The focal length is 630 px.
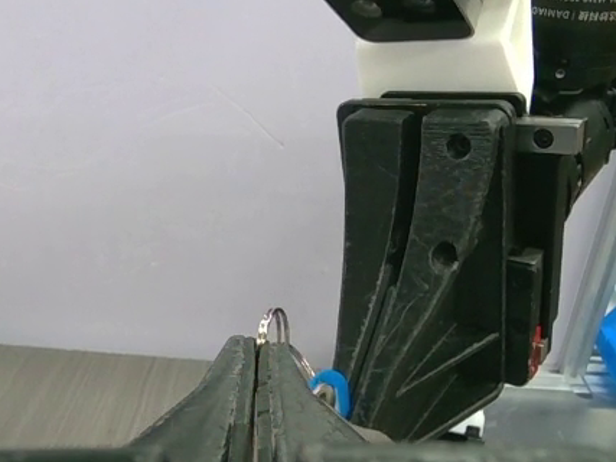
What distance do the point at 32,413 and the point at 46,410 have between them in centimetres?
1.8

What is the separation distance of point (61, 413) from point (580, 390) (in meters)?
0.697

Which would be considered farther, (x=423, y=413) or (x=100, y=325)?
(x=100, y=325)

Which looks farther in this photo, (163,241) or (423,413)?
(163,241)

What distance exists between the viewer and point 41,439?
709 millimetres

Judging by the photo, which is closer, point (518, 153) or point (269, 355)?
point (269, 355)

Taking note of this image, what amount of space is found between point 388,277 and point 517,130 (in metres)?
0.059

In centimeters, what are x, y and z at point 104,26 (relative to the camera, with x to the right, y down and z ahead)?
(-24.1, -24.0, 73.6)

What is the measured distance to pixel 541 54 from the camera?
9.59 inches

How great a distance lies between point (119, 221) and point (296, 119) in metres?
0.276

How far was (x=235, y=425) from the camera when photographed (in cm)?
9.1

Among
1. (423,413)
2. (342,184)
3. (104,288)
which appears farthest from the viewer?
(104,288)

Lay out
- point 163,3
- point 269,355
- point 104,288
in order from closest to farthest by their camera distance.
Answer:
1. point 269,355
2. point 163,3
3. point 104,288

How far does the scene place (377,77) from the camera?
8.50 inches

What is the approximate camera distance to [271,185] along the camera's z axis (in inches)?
31.75

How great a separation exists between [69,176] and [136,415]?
32.3 cm

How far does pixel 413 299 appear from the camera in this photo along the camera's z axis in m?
0.193

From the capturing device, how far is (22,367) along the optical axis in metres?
0.835

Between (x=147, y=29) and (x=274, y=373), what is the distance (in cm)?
69.8

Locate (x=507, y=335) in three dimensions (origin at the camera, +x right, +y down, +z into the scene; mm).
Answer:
(67, 36, 215)

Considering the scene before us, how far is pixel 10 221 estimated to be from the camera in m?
0.833

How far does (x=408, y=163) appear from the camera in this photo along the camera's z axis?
20.1cm

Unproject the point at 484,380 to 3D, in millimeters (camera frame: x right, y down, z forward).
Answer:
(61, 53, 219)
